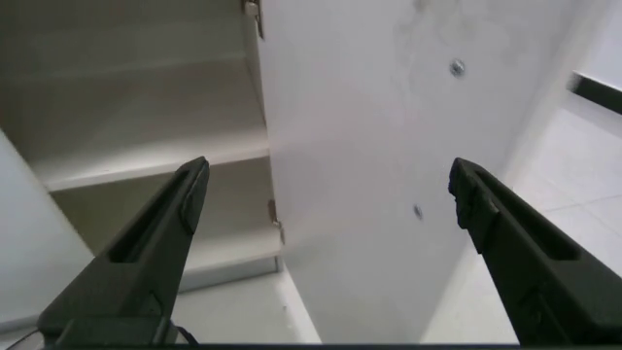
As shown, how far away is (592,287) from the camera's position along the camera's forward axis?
0.067m

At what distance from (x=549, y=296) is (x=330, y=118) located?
22.6 centimetres

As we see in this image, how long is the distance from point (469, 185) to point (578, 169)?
1.252 meters

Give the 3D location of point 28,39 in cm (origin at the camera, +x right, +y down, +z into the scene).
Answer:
(-64.1, -31.7, 72.2)

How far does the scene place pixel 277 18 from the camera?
13.49 inches

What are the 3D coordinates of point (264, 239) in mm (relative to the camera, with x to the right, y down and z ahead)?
(-96, 146, 722)

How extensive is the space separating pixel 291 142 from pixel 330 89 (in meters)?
0.166

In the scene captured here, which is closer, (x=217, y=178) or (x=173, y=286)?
(x=173, y=286)

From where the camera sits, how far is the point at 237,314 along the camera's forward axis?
2.398 ft

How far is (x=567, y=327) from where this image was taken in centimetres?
6.6

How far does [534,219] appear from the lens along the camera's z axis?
3.40 inches

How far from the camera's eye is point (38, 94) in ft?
2.327

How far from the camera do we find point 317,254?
1.509 feet

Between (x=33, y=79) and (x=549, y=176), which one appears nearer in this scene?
(x=33, y=79)

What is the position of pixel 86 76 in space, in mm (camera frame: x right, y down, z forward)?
(-541, -246, 767)

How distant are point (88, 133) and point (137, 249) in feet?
2.114

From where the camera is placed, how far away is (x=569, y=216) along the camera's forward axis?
0.897 meters

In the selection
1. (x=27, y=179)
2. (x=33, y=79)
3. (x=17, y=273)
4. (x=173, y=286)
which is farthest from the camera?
(x=33, y=79)

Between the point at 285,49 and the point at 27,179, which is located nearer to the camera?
the point at 285,49

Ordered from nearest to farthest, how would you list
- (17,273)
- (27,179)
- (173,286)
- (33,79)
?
(173,286) < (27,179) < (17,273) < (33,79)

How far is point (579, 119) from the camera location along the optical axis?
1.210 metres

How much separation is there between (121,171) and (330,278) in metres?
0.375

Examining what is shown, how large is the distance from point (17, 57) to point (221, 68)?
0.468 meters
